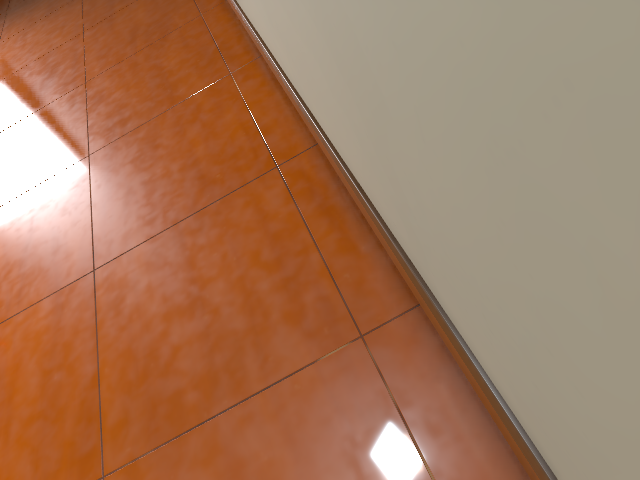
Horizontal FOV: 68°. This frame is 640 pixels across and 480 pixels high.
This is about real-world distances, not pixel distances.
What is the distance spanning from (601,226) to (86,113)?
5.563ft

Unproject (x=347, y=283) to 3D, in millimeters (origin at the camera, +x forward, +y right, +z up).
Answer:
(817, 48, -75)

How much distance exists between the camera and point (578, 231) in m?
0.163

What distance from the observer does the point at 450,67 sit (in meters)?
0.192

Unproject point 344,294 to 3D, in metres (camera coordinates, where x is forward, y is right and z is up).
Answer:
(0.807, 0.042, -0.093)

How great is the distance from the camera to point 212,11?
166.1cm

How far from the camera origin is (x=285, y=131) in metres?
1.122

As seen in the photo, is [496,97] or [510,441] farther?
[510,441]

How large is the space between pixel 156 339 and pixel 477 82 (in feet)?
2.779

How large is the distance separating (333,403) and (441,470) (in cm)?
17.6

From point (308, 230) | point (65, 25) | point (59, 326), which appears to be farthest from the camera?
point (65, 25)

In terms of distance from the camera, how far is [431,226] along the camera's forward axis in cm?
40.4

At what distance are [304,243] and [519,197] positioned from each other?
0.718 metres

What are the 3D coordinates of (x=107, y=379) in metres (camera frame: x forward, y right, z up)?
(0.884, -0.397, -0.261)

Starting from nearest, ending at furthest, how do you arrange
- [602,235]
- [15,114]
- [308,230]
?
[602,235] → [308,230] → [15,114]

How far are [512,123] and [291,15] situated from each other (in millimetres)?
426

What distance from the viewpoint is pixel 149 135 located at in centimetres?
133.2

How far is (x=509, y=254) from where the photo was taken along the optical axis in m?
0.246

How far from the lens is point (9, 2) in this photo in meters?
2.729

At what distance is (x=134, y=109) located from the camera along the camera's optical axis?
57.14 inches

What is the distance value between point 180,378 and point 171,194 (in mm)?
484

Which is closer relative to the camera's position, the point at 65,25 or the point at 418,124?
the point at 418,124

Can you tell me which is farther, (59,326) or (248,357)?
(59,326)
